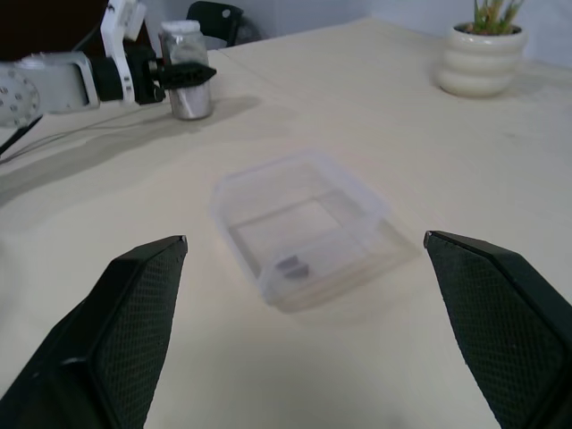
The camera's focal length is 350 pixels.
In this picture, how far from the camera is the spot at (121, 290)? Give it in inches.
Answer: Roughly 2.6 inches.
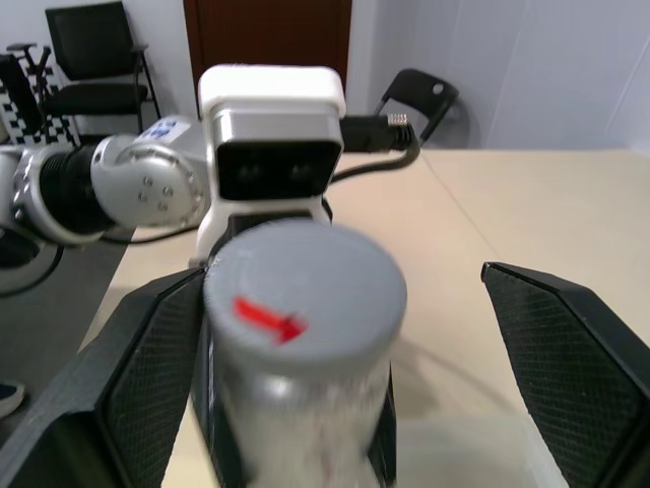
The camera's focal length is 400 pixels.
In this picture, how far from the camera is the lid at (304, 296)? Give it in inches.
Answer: Roughly 3.1 inches.
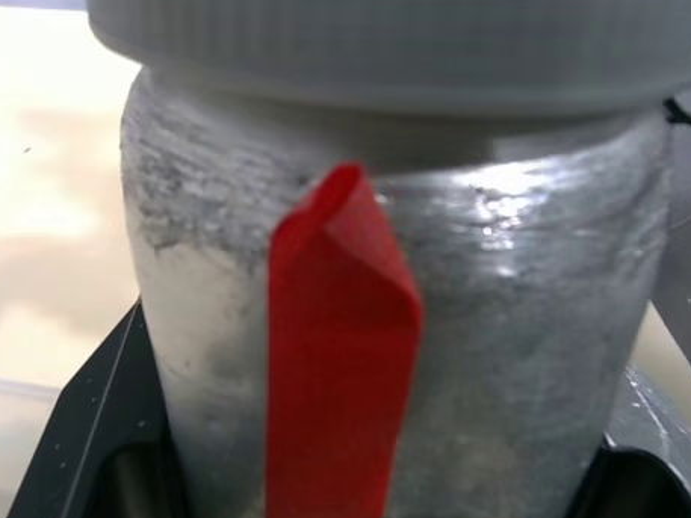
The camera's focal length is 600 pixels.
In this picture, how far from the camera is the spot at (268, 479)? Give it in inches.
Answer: Roughly 2.3 inches.
